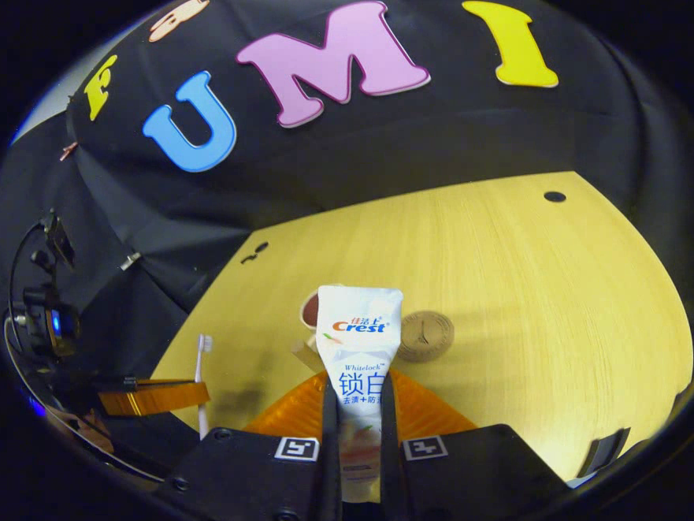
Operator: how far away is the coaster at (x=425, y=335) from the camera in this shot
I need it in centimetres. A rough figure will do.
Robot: 33 cm
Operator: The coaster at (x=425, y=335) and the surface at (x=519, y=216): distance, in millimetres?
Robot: 336 mm
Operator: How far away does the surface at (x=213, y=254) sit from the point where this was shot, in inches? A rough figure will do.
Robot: 35 in
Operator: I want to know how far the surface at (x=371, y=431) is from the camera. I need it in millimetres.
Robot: 97 mm
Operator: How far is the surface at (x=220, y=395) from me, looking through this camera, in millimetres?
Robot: 379 mm
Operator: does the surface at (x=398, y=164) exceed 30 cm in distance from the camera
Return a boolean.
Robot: True
